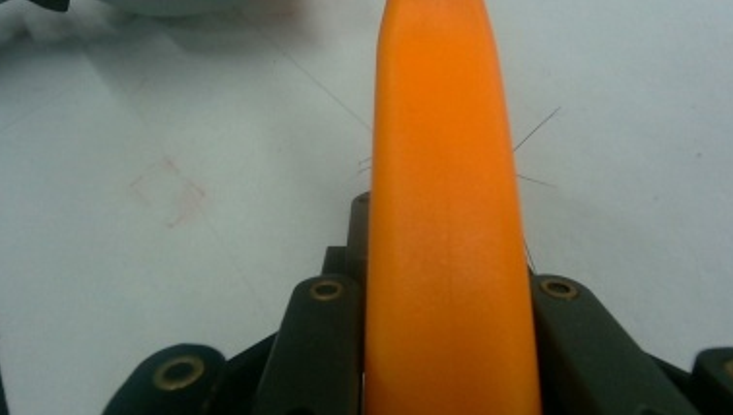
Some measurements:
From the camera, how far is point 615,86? Close to 0.199 m.
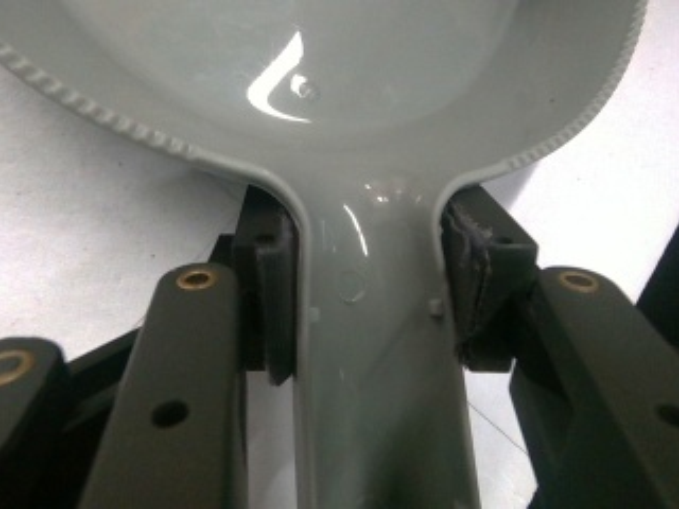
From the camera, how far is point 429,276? Close to 0.087 m.
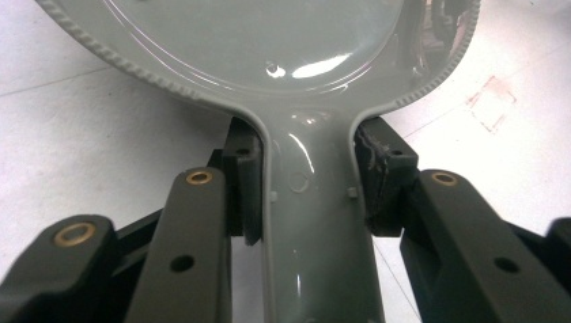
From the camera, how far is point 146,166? Close to 0.123 m.
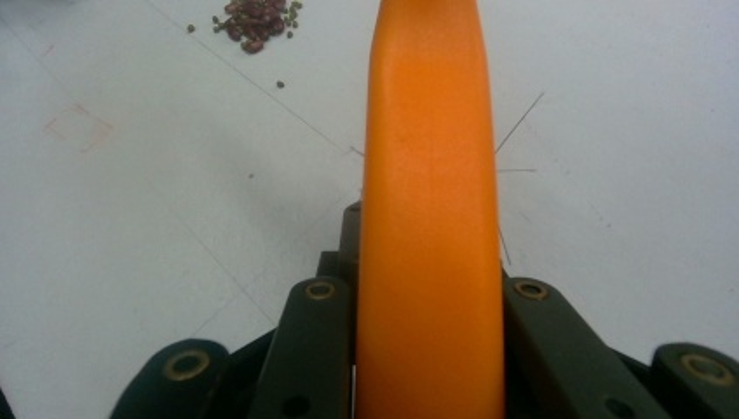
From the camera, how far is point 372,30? Close to 0.269 m.
